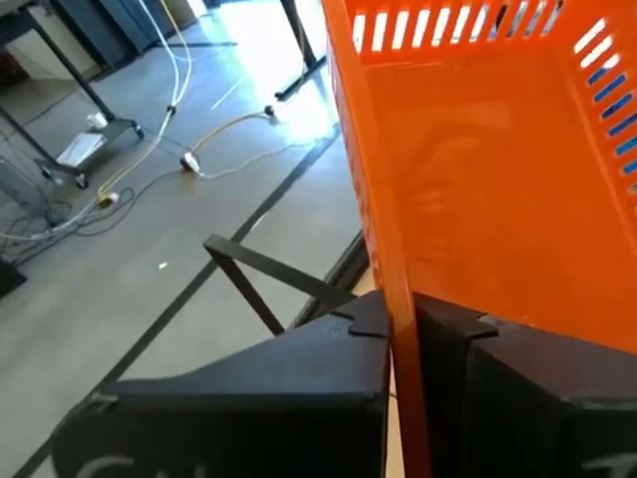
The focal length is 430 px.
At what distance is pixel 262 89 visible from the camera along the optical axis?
118.66 inches

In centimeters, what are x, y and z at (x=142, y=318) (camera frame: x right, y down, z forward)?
(-73.5, 33.3, 186.0)

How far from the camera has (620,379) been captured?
4.5 centimetres

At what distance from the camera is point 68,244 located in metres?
2.474

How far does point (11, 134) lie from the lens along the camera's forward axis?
309.6cm

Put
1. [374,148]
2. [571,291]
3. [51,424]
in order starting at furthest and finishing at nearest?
1. [51,424]
2. [571,291]
3. [374,148]

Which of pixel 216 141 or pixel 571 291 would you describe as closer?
pixel 571 291

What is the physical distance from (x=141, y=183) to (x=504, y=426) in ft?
9.350

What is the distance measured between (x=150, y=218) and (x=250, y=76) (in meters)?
1.433

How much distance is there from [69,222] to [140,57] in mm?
2446

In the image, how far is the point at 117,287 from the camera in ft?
6.768

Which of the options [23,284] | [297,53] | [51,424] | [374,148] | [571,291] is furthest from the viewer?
[297,53]

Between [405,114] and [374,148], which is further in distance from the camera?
[405,114]

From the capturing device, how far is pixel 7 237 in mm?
2453

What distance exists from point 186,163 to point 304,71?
104.7cm

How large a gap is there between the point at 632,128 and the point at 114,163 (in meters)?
3.192

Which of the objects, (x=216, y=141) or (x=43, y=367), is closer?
(x=43, y=367)

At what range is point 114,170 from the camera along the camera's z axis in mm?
2901

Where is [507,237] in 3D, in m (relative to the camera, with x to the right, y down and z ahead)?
(0.090, -0.001, 0.198)

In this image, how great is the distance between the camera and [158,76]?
3.831 metres

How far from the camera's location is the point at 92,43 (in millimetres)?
3983

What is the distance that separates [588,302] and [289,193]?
196.2 centimetres

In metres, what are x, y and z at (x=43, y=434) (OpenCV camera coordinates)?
(-0.989, 0.707, 1.611)
